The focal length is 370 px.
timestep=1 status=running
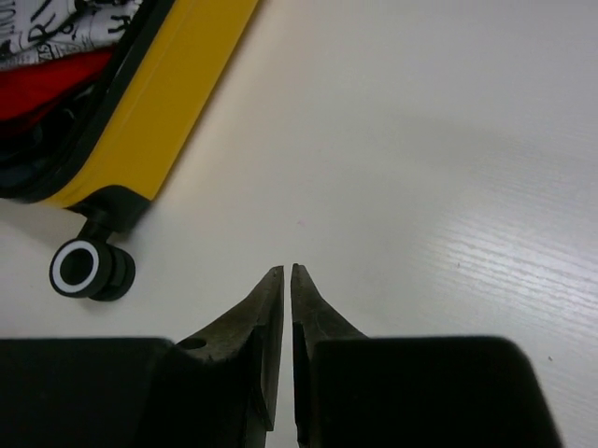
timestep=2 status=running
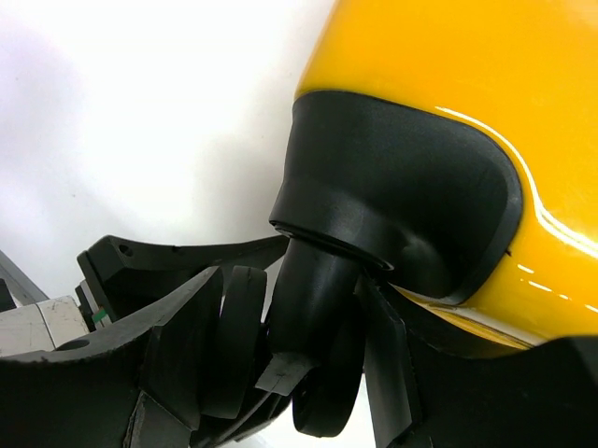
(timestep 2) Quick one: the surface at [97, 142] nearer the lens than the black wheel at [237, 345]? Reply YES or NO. NO.
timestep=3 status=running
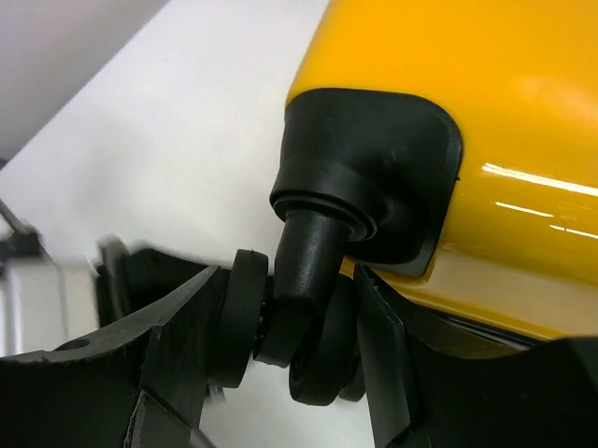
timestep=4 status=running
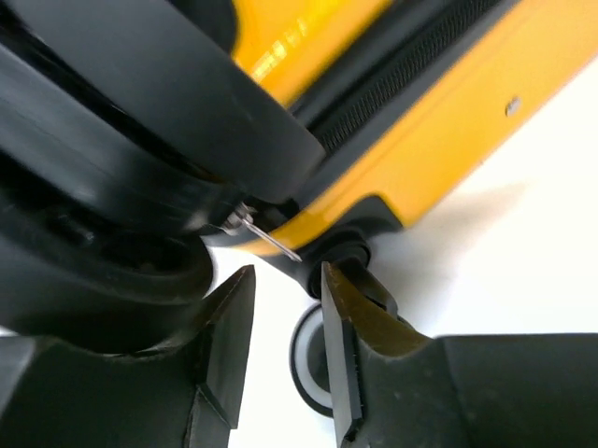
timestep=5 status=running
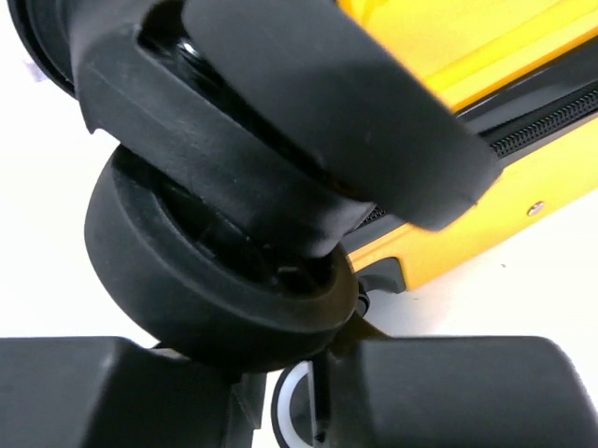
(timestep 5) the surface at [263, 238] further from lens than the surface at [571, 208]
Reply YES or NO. NO.
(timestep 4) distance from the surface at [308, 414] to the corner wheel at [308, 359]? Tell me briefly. Just about 2.2 inches.
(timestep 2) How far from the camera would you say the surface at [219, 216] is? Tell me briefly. 13.7 inches or so.
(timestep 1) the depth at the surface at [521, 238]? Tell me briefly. Depth: 10.3 inches.
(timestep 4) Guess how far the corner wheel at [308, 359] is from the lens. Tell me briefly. Its depth is about 7.1 inches.
